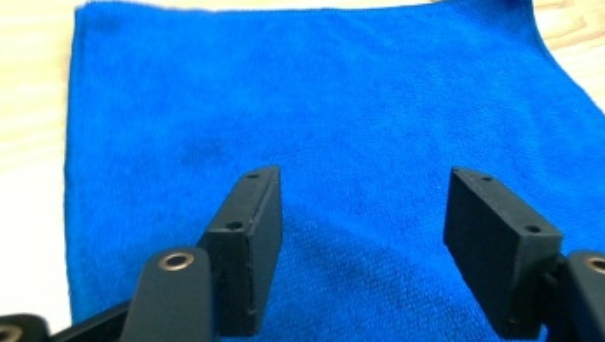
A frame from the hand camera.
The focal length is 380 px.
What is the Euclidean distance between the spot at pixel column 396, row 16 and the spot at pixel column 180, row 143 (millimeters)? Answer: 173 mm
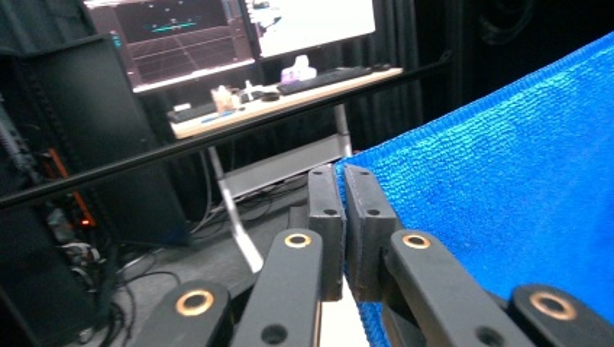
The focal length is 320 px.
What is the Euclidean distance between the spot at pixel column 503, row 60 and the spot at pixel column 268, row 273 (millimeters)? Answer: 1585 mm
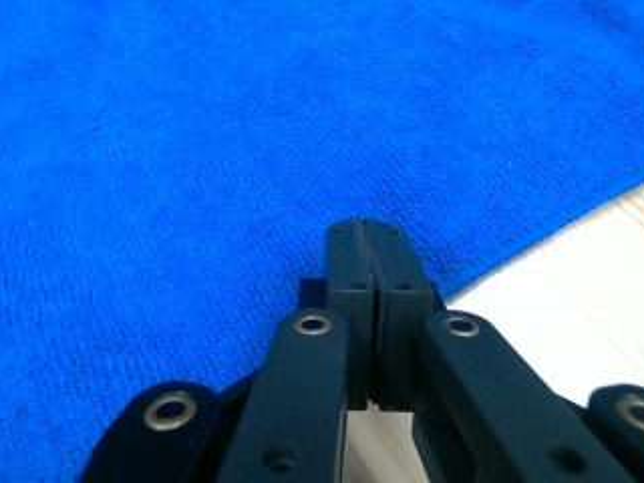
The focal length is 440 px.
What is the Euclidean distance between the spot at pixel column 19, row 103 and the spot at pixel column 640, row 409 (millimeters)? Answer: 200 mm
